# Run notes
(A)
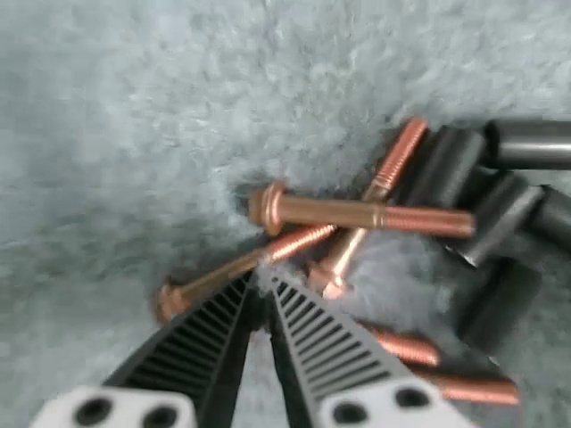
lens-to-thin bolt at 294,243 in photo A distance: 0.152 m.
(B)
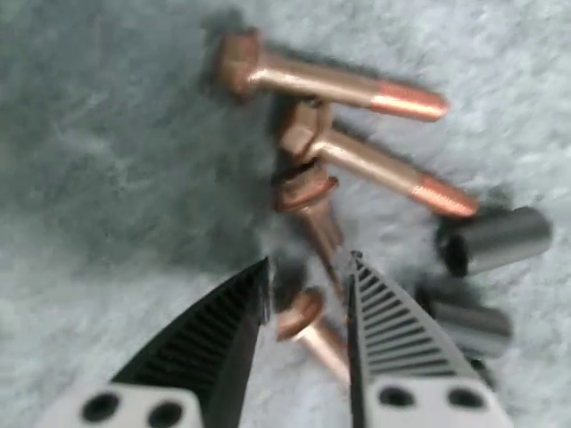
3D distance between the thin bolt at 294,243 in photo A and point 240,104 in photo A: 0.064 m.
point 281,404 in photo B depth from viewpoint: 0.133 m.
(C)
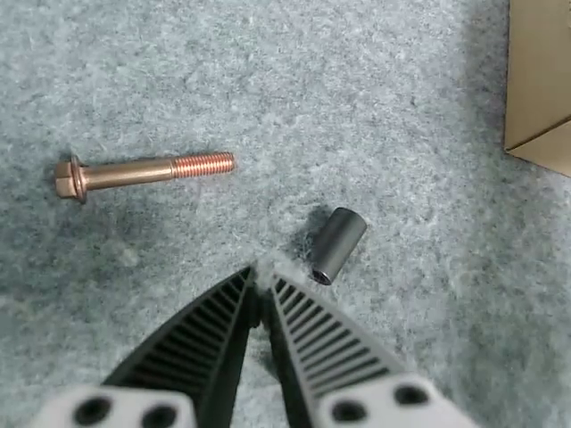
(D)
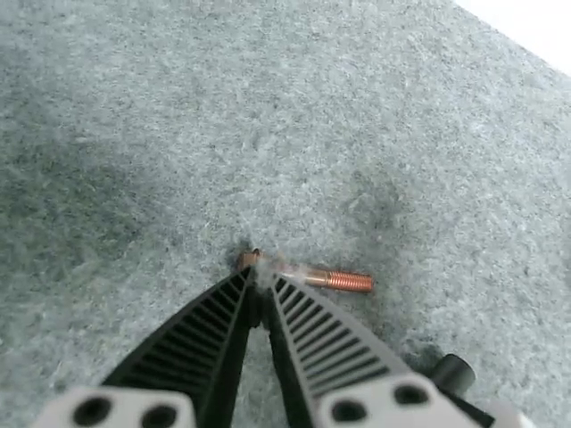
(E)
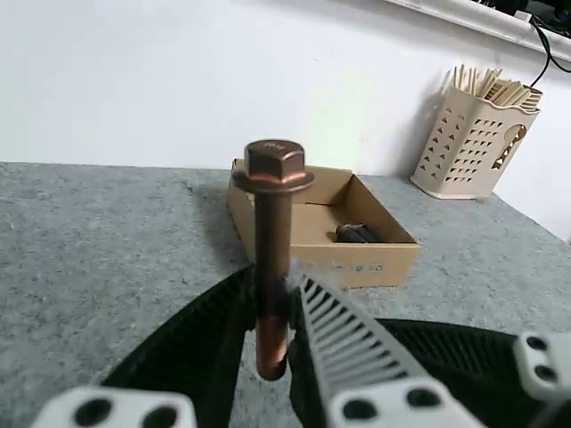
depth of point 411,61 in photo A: 0.164 m.
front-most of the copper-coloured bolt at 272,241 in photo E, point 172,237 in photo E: The copper-coloured bolt at 272,241 in photo E.
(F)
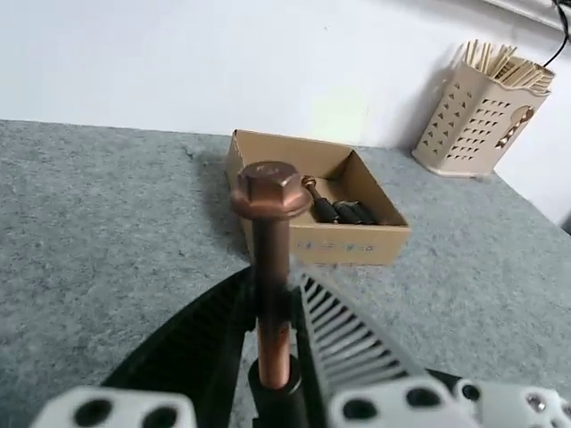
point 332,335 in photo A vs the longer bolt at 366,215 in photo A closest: Point 332,335 in photo A.
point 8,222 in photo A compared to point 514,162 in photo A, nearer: Point 514,162 in photo A.
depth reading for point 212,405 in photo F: 0.078 m.
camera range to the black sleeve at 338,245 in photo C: 0.182 m.
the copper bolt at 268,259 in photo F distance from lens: 0.107 m.
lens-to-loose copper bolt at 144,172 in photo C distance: 0.174 m.
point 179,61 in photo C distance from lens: 0.204 m.
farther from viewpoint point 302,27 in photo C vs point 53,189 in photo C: Point 302,27 in photo C.
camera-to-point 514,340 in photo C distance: 0.204 m.
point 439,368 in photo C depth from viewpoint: 0.190 m.
